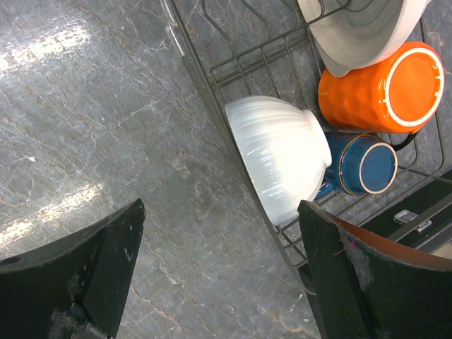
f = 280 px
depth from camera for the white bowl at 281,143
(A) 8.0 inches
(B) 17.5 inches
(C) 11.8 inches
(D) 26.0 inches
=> A
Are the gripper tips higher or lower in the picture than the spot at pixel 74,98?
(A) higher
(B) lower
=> B
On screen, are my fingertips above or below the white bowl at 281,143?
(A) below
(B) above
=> A
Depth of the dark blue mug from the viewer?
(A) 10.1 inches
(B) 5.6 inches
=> A
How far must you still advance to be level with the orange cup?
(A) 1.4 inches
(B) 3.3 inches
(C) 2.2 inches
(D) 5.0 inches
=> D
